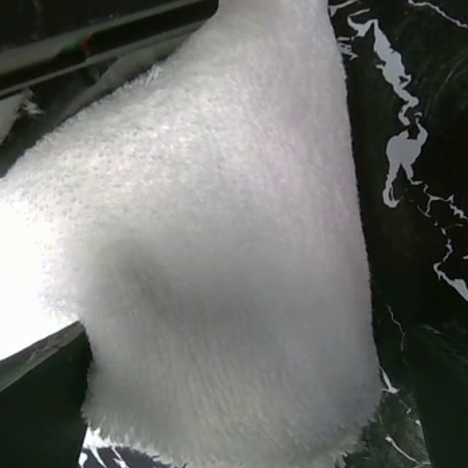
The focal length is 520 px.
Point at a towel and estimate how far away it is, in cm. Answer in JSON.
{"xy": [187, 208], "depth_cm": 12.0}
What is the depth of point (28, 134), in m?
0.12
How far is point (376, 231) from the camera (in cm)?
15.2
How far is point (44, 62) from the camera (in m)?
0.07
